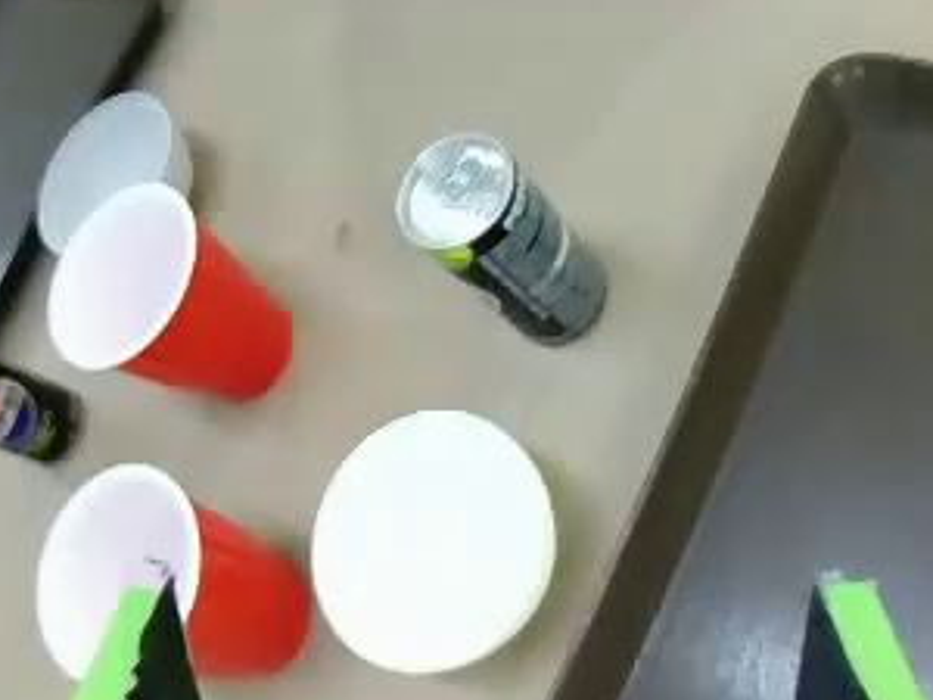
Question: To bring the red cup at column 150, row 294 to the middle of the view, should the image content be dragged left or right?
(A) left (B) right
Answer: (B) right

Question: A curtain drawn sideways across the camera's view hides the red cup at column 150, row 294 sooner than the can at column 471, row 206. Was it drawn from the left or right?
(A) left (B) right
Answer: (A) left

